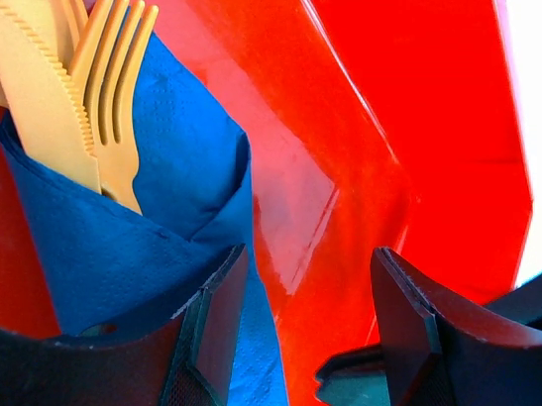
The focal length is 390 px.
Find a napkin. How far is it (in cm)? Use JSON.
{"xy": [109, 257], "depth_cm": 10.1}
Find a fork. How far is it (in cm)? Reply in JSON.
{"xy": [109, 54], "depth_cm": 9.7}
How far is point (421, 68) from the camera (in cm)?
17.8
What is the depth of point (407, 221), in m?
0.274
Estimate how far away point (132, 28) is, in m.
0.101
